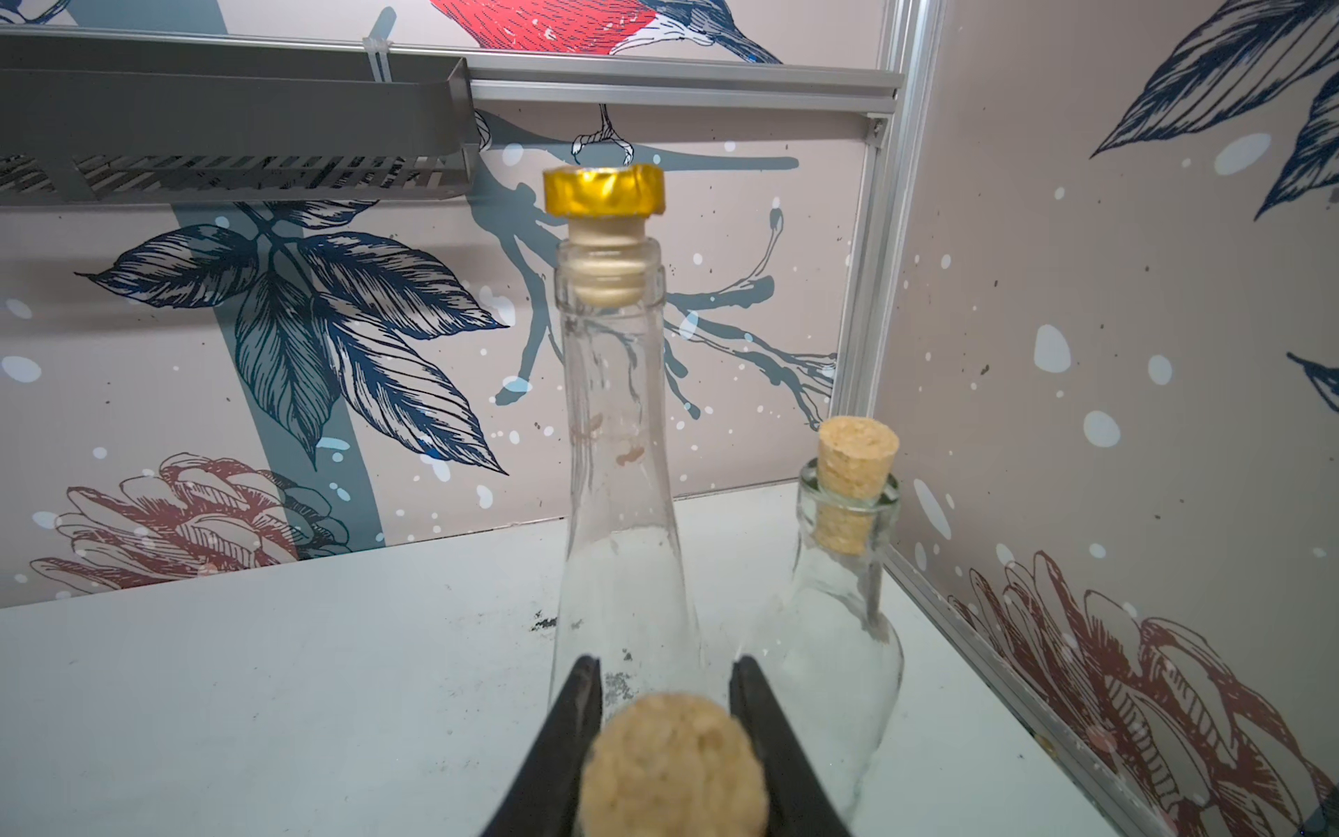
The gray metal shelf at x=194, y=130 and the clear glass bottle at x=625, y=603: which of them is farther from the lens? gray metal shelf
